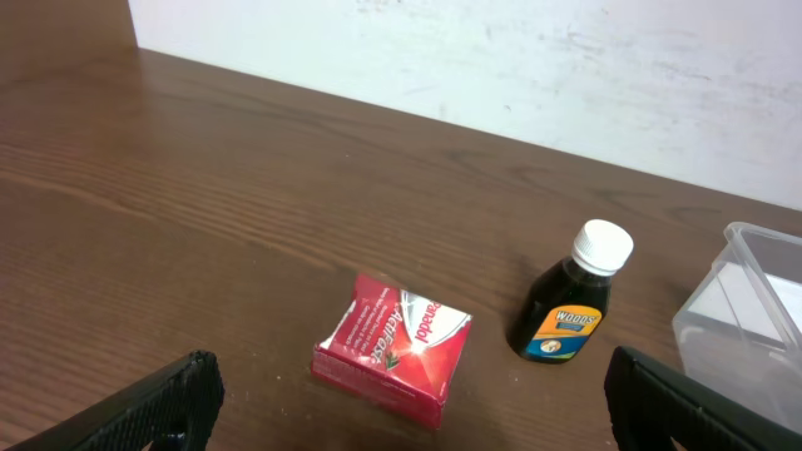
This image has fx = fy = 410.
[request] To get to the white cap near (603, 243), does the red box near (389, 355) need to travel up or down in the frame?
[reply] up
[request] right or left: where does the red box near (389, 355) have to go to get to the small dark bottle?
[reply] right
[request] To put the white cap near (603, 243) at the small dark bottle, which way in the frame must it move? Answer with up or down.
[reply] down
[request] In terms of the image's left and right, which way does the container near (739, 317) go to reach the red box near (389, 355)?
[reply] left
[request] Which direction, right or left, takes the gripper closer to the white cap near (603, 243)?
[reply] right
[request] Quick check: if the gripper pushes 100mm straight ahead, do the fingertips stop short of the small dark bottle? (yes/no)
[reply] yes
